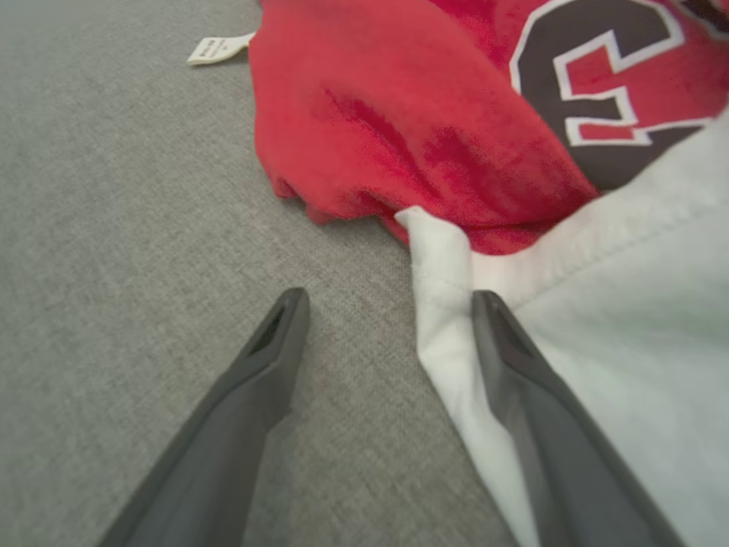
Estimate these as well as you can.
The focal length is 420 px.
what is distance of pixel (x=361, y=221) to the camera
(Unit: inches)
Its depth is about 5.0 inches.

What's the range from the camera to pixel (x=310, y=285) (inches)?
The camera is 4.5 inches from pixel (x=310, y=285).

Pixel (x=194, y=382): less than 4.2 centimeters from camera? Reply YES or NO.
NO

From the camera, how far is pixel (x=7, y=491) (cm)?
Estimated at 9.6 centimeters.

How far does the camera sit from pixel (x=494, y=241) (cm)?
10.5 centimeters.

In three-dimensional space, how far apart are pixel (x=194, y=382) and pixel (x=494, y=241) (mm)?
~83 millimeters

